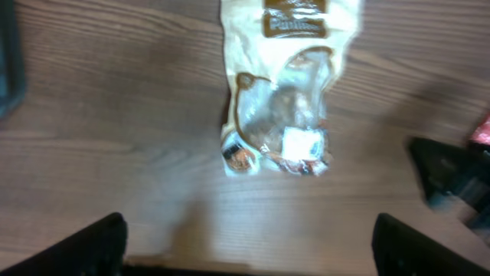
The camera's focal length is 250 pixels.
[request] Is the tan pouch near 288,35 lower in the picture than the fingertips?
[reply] no
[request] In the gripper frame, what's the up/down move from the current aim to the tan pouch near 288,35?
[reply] 54 millimetres up
